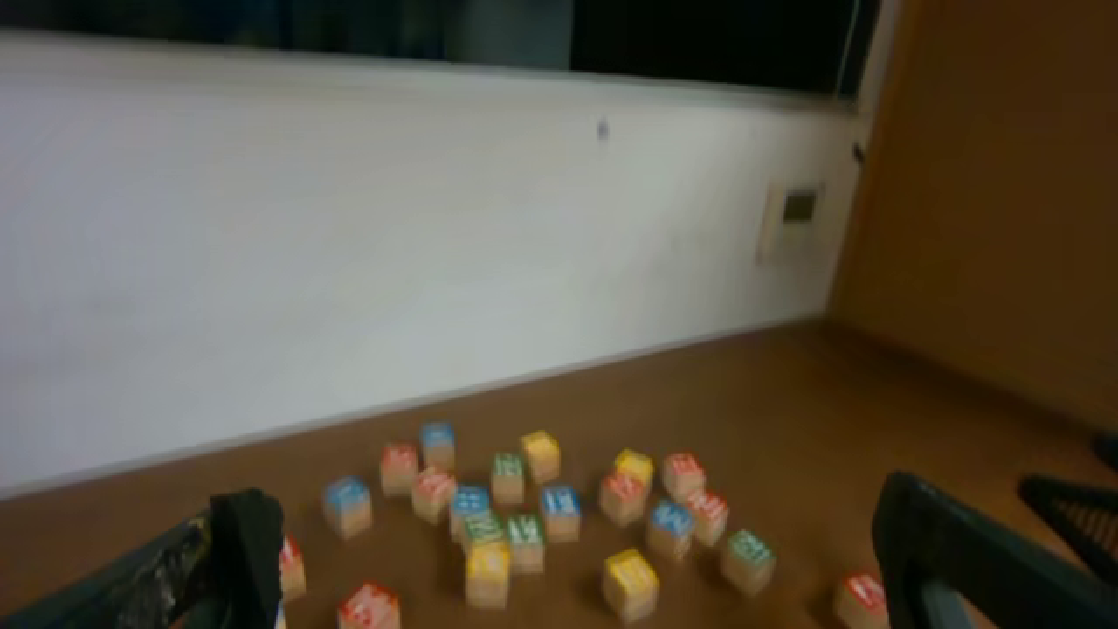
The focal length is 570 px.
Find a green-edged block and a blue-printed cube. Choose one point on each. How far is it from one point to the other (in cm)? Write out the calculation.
Green-edged block: at (526, 525), depth ≈ 49.0 cm
Blue-printed cube: at (346, 507), depth ≈ 49.4 cm
Gap across the image ≈ 15.8 cm
Depth gap = 49.4 - 49.0 = 0.4 cm
Straight-line distance = √(gap across the image² + depth gap²) = √(15.8² + 0.4²) = 15.8 cm
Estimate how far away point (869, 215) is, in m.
1.057
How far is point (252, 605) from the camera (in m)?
0.089
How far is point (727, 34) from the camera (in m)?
0.802
